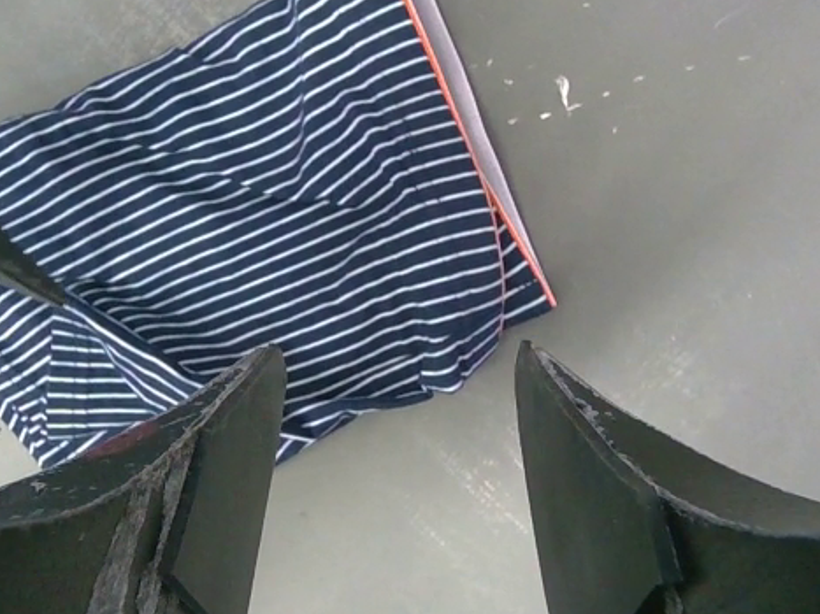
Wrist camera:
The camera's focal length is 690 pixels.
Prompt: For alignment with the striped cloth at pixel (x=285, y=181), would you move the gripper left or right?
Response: left

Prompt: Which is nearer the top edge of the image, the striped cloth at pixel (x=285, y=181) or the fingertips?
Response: the striped cloth at pixel (x=285, y=181)

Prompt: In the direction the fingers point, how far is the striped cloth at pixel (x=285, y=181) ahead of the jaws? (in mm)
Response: 113

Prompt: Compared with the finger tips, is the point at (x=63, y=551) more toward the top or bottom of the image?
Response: bottom

